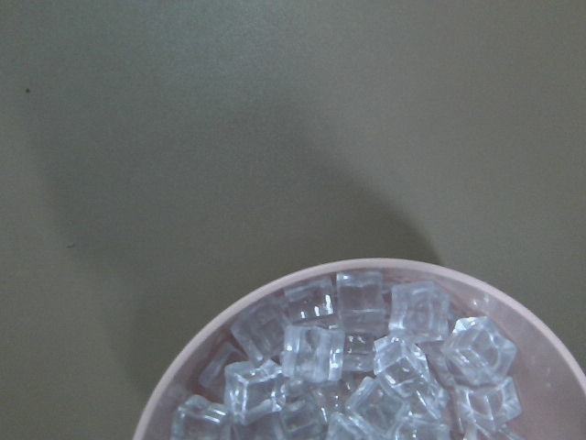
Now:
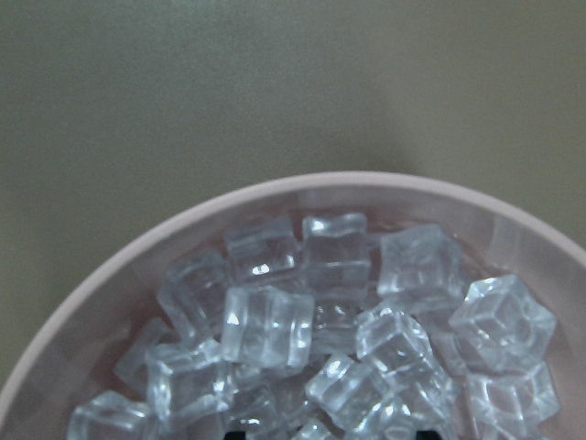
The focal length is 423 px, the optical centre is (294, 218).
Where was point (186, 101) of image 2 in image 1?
[239, 169]
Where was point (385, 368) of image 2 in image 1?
[393, 382]
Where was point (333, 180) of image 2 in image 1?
[363, 261]
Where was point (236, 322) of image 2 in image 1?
[291, 349]
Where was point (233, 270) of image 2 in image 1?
[286, 309]
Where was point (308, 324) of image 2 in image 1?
[340, 350]
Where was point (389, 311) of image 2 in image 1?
[397, 339]
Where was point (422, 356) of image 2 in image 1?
[421, 372]
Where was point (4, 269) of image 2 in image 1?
[98, 299]
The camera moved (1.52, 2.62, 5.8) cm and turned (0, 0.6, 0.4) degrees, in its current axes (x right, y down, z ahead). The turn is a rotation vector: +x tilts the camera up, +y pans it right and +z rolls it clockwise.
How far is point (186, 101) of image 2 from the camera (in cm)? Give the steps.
Same point in image 1: (239, 169)
Lens distortion: small
Corrected for the turn = (239, 169) rotated by (0, -0.6, -0.4) degrees = (234, 169)
Shift in y = 169 − 101 = 68 px
Pixels from centre = 169 − 218 = -49 px
Depth = (focal length × move down − pixels from centre × move ahead) ÷ shift = (423 × 2.62 − (-49) × 5.8) ÷ 68 = (1108.26 − (-284.2)) ÷ 68 = 1392.46 ÷ 68 = 20.5 cm
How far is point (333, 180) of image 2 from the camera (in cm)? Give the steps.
Same point in image 1: (363, 261)
Lens distortion: small
Corrected for the turn = (363, 261) rotated by (0, -0.6, -0.4) degrees = (359, 260)
Shift in y = 260 − 180 = 80 px
Pixels from centre = 260 − 218 = 42 px
Depth = (focal length × move down − pixels from centre × move ahead) ÷ shift = (423 × 2.62 − 42 × 5.8) ÷ 80 = (1108.26 − 243.6) ÷ 80 = 864.66 ÷ 80 = 10.8 cm
